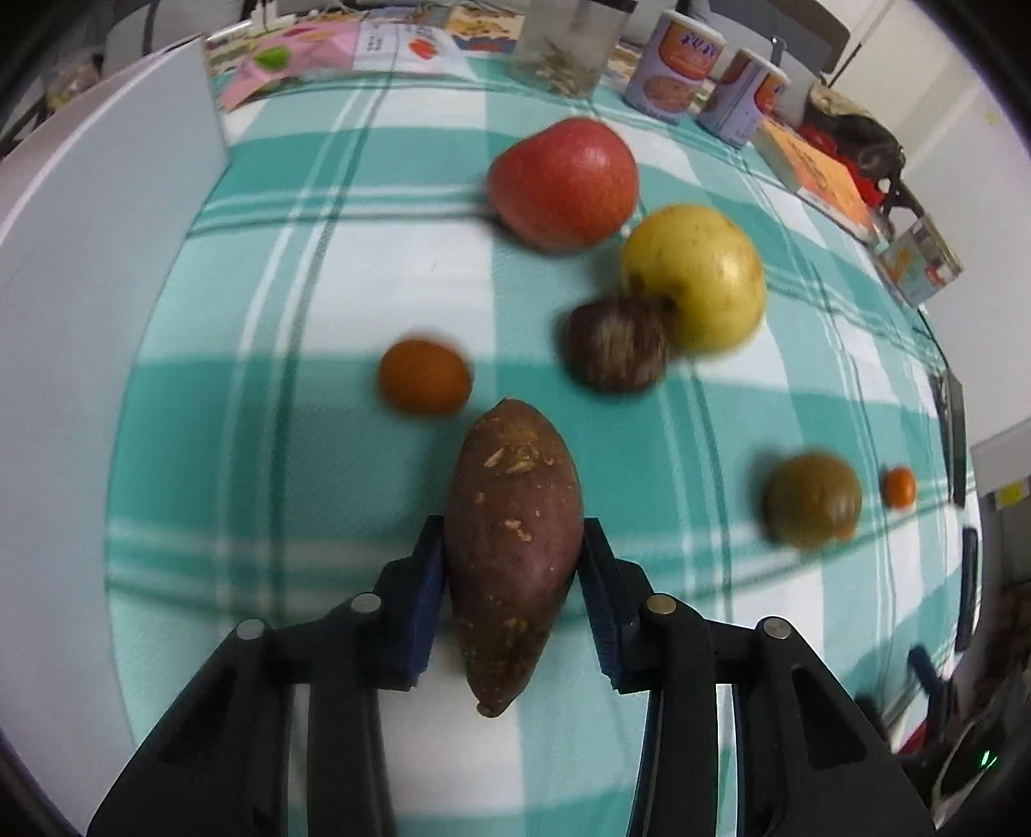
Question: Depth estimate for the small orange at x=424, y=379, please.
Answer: 4.6 inches

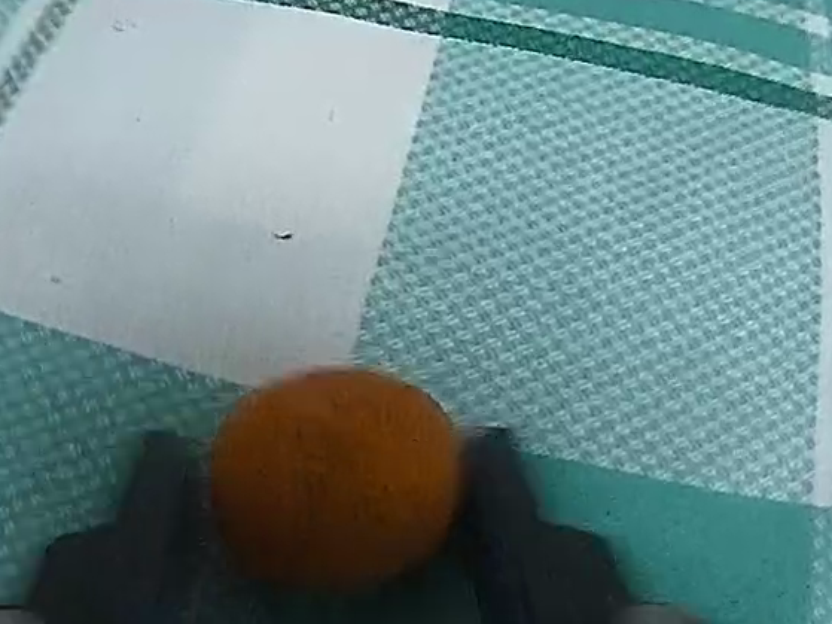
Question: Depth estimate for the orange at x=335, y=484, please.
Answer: 4.2 inches

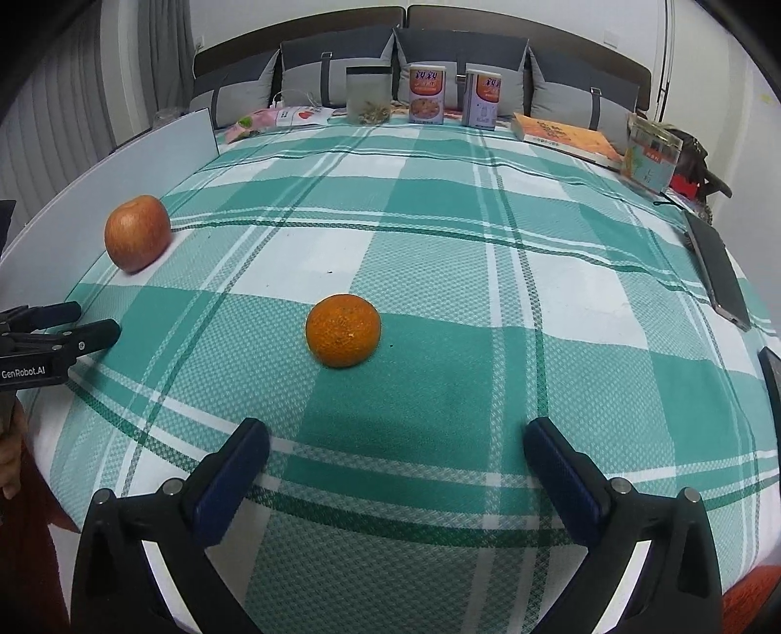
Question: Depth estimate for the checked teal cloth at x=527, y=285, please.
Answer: 6.4 inches

